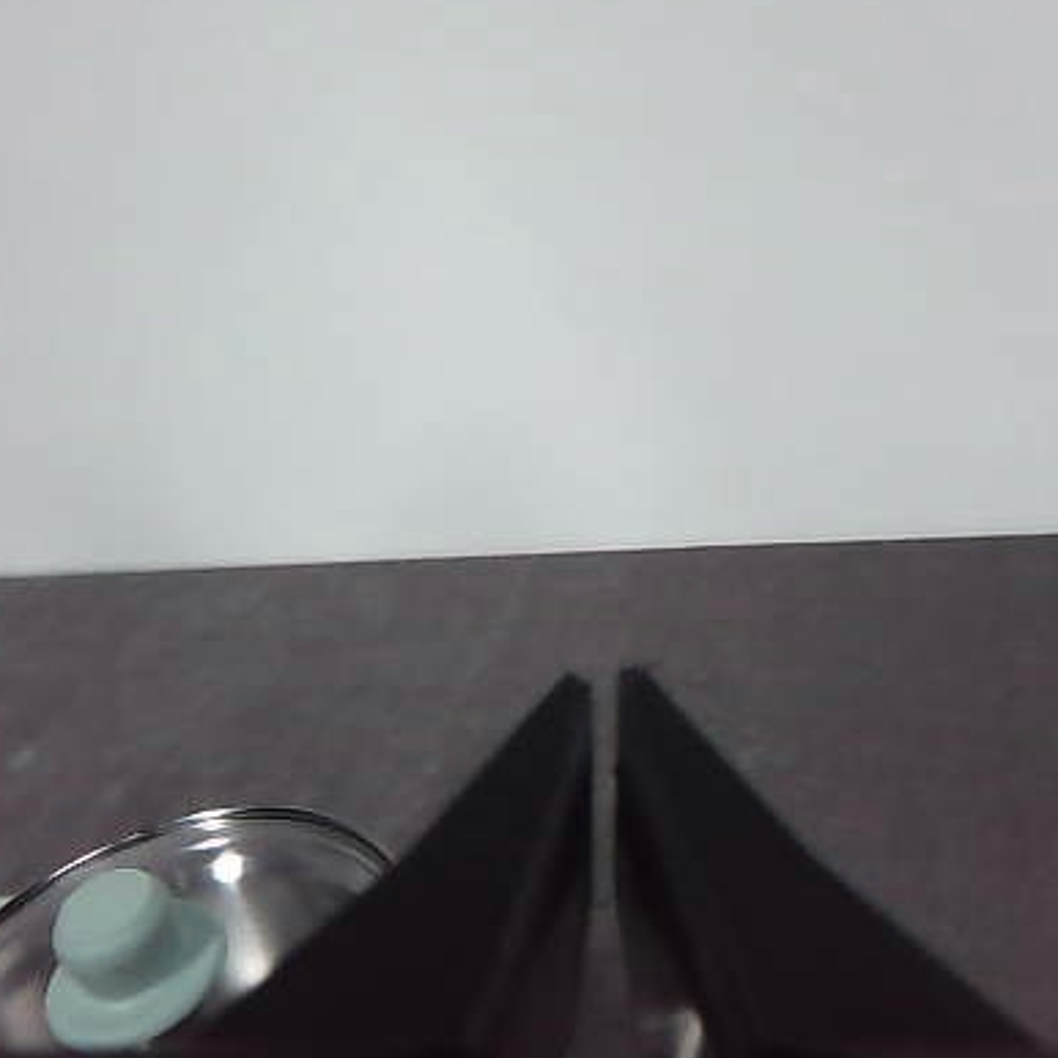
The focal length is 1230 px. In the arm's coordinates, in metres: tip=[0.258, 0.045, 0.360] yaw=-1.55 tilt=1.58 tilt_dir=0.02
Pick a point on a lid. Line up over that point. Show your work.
Lid: at (152, 930)
Going straight down, the gripper lands: below the image
Offset right in the image ≈ -0.151 m
Offset up in the image ≈ 0.157 m
Image right, in the arm's axes = (cos(yaw), sin(yaw)) = (cos(-1.55), sin(-1.55)) = (0.021, -1.000)
Image up, in the arm's axes = (-sin(yaw), cos(yaw)) = (1.000, 0.021)
Move = offset right × image right + offset up × image up = -0.151 × (0.021, -1.000) + 0.157 × (1.000, 0.021) = (0.154, 0.154) m
New position = tip + move = (0.258, 0.045) + (0.154, 0.154) = (0.412, 0.199) m
Distance to move = √(0.154² + 0.154²) = 0.218 m
Lined up to begin with (within 0.02 m)? 0.218 ≥ 0.02, so no
